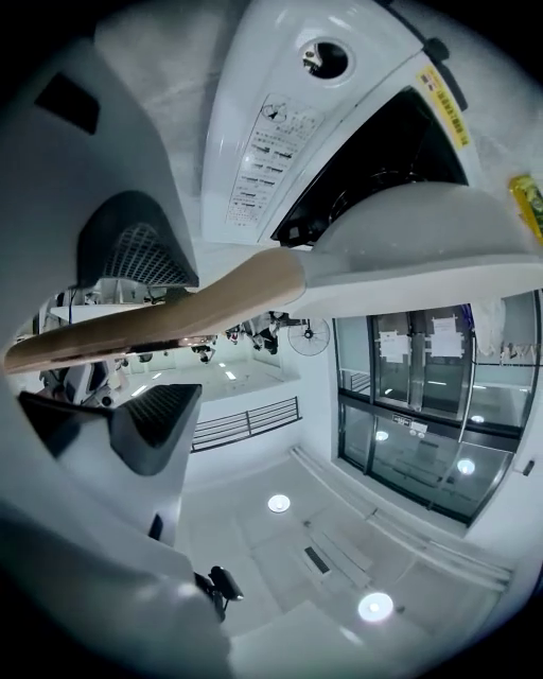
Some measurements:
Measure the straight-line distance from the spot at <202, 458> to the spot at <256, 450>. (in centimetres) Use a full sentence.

Measured in 3D, the distance from the spot at <202, 458> to the spot at <256, 450> is 147 centimetres.

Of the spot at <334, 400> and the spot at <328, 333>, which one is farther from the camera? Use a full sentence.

Comparing how far the spot at <328, 333> and the spot at <334, 400> are from the camera, the farther is the spot at <334, 400>.

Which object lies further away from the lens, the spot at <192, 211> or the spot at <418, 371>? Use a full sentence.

In terms of distance to the camera, between the spot at <192, 211> and the spot at <418, 371> the larger belongs to the spot at <418, 371>.

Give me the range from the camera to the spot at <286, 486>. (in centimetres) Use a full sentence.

Measured from the camera, the spot at <286, 486> is 325 centimetres away.

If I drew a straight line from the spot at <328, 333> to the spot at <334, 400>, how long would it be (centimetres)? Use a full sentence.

The actual distance between the spot at <328, 333> and the spot at <334, 400> is close to 174 centimetres.

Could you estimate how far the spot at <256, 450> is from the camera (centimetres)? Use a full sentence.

Measured from the camera, the spot at <256, 450> is 391 centimetres away.

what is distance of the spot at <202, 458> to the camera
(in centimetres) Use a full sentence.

The camera is separated from the spot at <202, 458> by 323 centimetres.

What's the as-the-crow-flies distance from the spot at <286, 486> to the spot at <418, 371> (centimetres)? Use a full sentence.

From the spot at <286, 486> to the spot at <418, 371> it is 403 centimetres.

